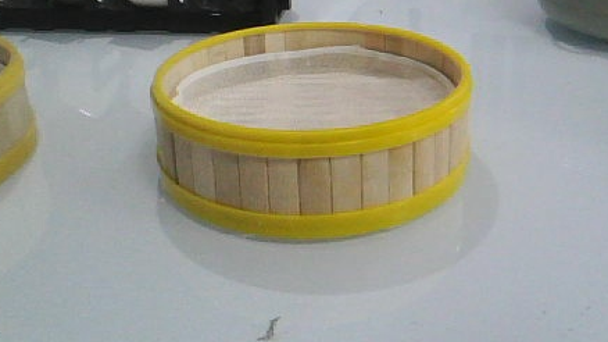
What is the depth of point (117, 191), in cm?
46.1
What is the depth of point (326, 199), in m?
0.39
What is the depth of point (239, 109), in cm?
50.6
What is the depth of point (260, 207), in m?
0.40
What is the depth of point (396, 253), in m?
0.40
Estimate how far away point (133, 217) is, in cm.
43.2
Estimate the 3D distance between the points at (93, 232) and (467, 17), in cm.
54.8
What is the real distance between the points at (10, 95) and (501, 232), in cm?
34.1
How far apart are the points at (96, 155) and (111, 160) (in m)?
0.01
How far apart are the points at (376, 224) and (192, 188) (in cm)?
11.4
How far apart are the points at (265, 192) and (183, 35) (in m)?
0.41
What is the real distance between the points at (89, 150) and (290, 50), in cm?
17.8
